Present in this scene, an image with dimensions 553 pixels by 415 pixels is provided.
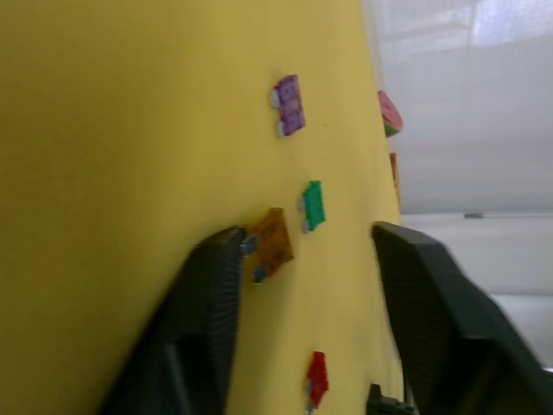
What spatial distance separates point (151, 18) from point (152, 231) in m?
0.042

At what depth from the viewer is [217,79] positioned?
0.283 ft

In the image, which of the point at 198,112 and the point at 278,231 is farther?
the point at 278,231

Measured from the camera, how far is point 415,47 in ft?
2.628

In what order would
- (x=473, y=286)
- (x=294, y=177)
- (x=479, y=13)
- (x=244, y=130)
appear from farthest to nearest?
(x=479, y=13)
(x=294, y=177)
(x=244, y=130)
(x=473, y=286)

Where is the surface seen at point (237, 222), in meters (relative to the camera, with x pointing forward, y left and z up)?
(0.094, 0.011, -0.005)

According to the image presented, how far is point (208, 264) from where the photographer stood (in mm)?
67

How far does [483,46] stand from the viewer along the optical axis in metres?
0.779

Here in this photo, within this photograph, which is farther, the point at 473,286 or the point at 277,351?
the point at 277,351

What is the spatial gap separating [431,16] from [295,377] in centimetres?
84.7

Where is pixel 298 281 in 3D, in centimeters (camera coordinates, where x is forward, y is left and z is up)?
(12.8, -0.9, -2.9)

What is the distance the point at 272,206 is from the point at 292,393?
2.60 inches

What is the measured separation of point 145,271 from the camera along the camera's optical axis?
6.5 cm

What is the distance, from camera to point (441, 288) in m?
0.062

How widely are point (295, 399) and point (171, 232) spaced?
0.086m

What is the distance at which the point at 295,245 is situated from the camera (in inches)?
5.05

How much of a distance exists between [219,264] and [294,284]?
0.062 meters

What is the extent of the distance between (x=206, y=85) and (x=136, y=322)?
0.182 feet

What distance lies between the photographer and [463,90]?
2.953 ft

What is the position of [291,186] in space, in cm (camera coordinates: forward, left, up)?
(13.0, -0.6, 0.7)

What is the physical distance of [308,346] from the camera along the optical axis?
0.442ft

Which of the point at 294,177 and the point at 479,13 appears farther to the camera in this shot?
the point at 479,13

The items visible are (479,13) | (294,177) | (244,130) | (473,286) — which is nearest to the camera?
(473,286)
